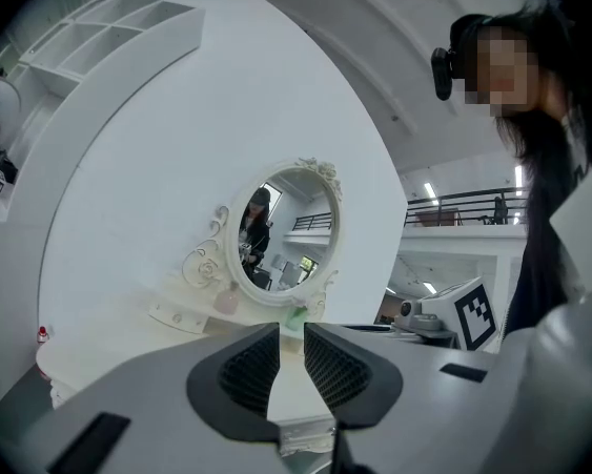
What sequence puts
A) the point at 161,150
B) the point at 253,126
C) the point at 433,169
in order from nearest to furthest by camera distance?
the point at 161,150
the point at 253,126
the point at 433,169

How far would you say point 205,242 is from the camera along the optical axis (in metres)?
0.508

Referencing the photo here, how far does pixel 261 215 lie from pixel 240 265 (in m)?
0.216

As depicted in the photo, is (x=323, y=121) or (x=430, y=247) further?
(x=430, y=247)

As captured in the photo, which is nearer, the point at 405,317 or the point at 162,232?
the point at 405,317

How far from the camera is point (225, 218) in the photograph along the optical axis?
534mm

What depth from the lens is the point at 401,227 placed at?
1.171 meters

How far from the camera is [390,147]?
386.4cm

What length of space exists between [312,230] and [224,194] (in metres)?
0.426

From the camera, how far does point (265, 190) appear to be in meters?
0.640

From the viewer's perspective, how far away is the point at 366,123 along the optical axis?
989 millimetres

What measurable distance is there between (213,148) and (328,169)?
0.511 metres

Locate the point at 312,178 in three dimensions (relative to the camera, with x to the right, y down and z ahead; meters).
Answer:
(0.080, -0.282, 0.732)

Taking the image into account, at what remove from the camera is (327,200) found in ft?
2.642

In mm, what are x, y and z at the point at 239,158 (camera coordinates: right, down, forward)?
(-227, -319, 584)

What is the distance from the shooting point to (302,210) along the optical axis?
0.738 m

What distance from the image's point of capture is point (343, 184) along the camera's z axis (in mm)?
807

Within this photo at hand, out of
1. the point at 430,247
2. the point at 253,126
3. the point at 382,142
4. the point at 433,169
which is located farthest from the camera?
the point at 433,169

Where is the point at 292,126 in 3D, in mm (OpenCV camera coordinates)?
(-16, -529, 675)

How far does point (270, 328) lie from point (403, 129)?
5.255 m

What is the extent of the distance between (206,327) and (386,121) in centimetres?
532.3

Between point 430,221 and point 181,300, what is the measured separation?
146.00 inches

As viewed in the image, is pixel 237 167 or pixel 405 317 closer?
pixel 405 317
